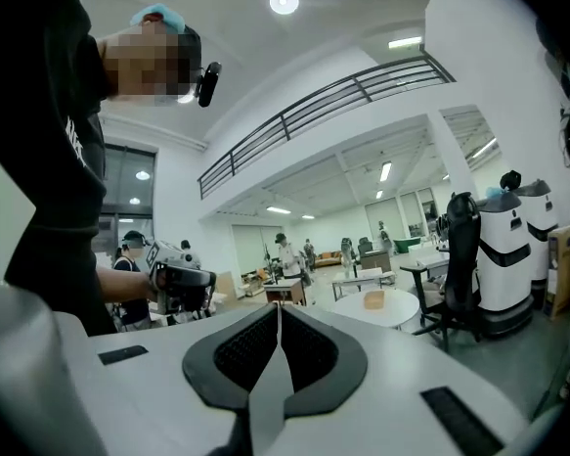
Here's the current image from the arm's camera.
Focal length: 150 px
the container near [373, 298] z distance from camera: 0.73 meters
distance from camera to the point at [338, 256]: 6.55 meters
